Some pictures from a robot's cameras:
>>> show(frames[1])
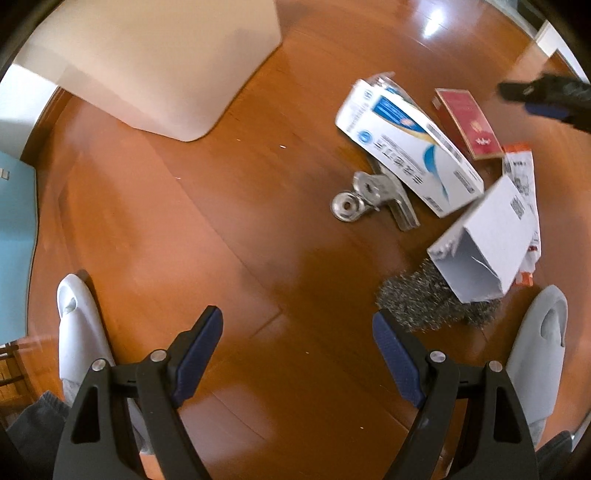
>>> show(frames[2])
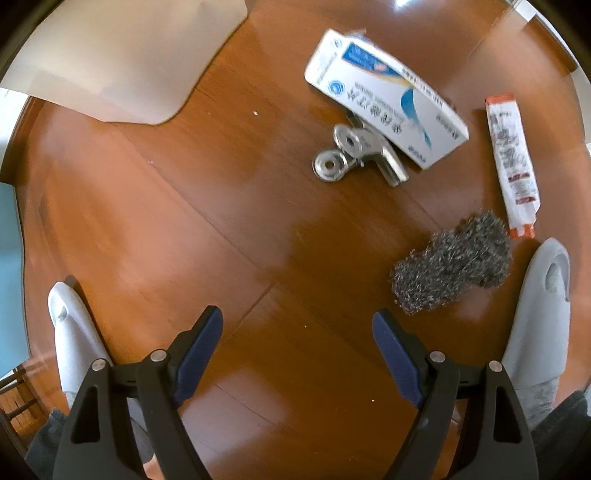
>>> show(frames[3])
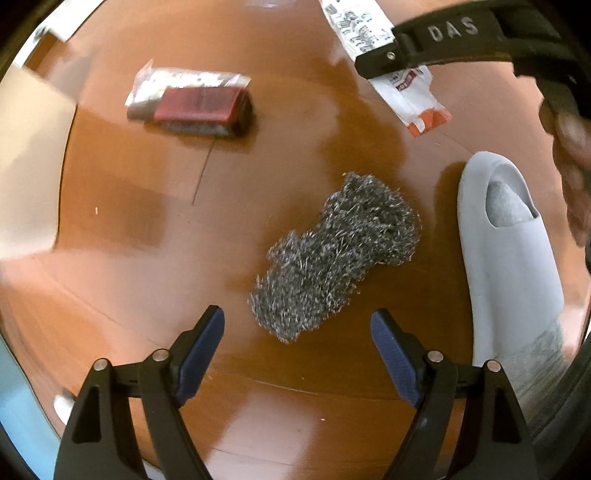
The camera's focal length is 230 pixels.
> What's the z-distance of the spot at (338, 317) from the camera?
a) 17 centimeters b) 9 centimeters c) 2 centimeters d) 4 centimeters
a
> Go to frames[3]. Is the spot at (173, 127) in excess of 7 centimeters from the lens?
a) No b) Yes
b
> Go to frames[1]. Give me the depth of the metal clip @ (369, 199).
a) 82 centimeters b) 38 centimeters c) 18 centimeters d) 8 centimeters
c
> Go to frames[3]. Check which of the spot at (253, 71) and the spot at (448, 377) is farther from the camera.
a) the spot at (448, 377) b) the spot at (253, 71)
b
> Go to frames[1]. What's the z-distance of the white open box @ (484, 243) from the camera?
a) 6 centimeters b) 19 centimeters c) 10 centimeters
c
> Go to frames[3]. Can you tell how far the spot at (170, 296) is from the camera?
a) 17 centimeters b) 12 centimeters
a
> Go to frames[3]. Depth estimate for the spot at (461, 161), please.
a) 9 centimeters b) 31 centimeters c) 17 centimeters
c
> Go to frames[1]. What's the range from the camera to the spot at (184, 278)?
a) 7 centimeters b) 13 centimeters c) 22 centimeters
c
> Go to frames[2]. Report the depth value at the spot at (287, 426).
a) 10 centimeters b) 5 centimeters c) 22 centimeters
c
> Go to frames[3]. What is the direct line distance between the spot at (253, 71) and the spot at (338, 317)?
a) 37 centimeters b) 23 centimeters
b
